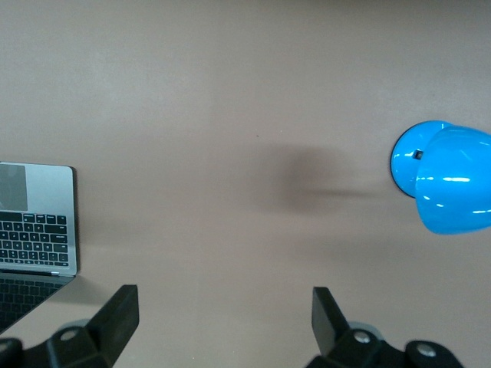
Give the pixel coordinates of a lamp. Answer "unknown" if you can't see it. [445, 177]
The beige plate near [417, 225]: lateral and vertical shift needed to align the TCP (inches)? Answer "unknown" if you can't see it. unknown
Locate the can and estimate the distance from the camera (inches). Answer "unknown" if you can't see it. unknown
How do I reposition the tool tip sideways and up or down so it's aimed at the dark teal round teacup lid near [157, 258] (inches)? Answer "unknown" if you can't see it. unknown
